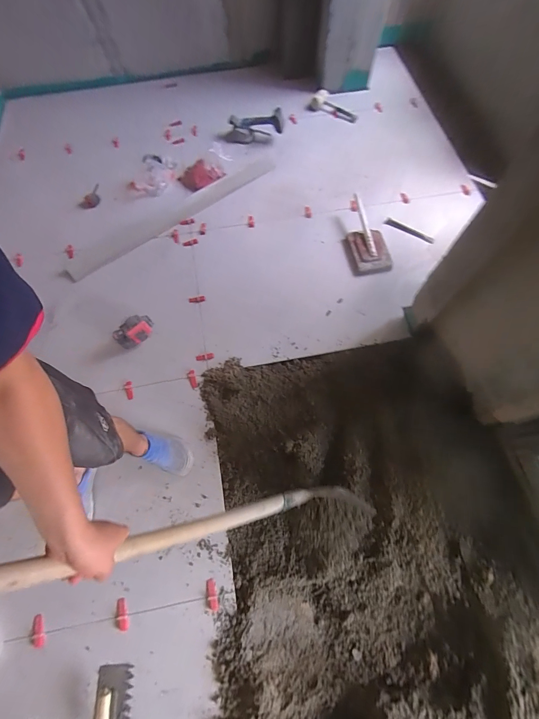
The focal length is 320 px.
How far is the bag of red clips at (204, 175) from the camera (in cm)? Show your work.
Edges: (186, 189), (218, 165)
True size: about 20.6 cm
Size in the image = sqrt((218 - 186)^2 + (189 - 165)^2) = 40 px
Distance from the camera = focal length * true size / size in the image = 320 * 20.6 / 40 = 164.8 cm
